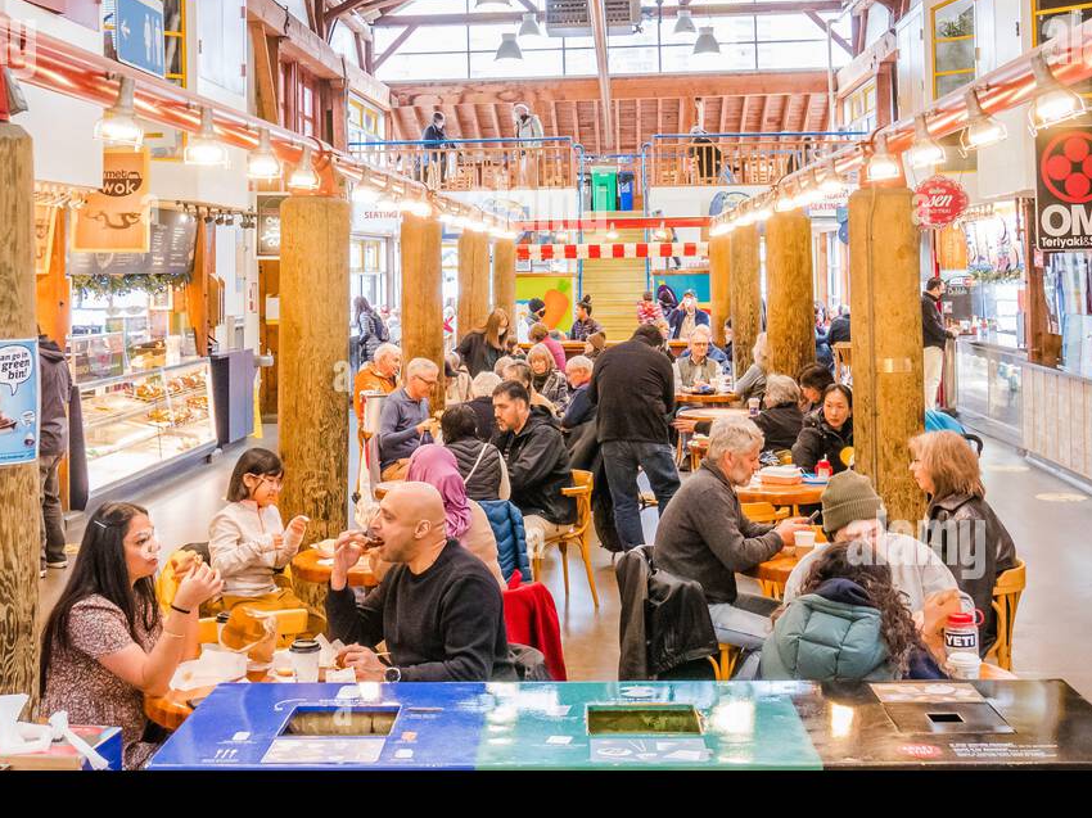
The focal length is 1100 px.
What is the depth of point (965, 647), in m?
3.822
